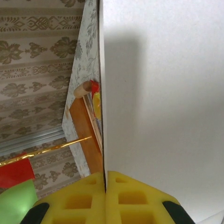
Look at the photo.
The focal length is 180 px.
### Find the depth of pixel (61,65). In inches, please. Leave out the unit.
19.7

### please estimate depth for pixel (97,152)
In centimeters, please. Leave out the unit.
44.2

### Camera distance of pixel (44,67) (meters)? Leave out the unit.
0.479

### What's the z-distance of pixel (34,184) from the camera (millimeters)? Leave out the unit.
733

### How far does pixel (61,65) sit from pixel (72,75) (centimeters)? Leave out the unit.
3.9

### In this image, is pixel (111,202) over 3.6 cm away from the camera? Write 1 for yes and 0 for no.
1

